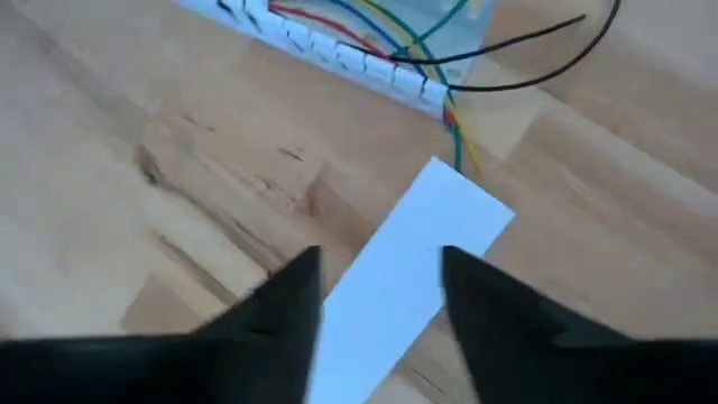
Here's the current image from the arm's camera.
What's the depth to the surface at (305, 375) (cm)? 7.6
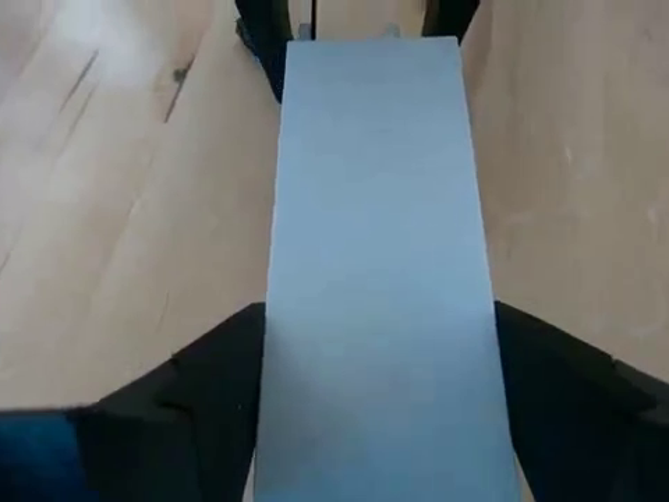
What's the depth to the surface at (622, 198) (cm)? 15.1
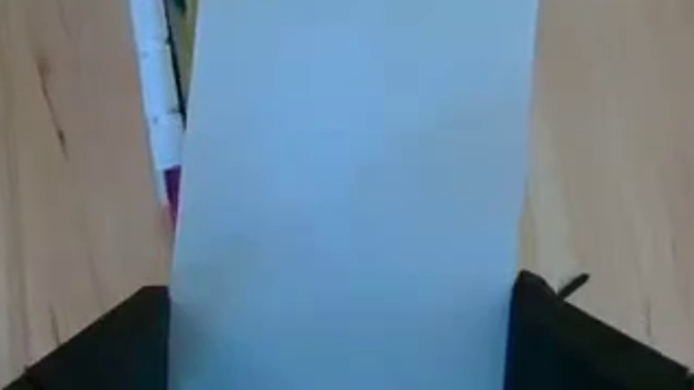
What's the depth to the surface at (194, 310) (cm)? 9.2
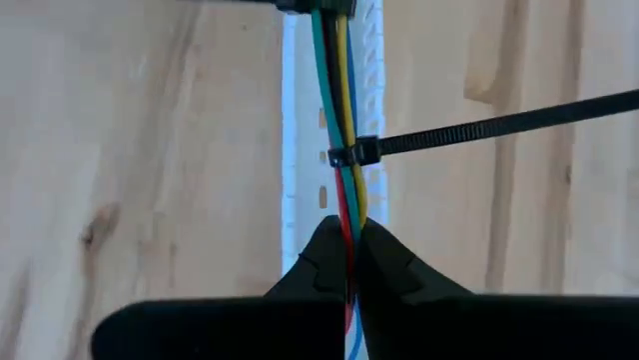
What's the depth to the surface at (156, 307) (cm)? 3.5
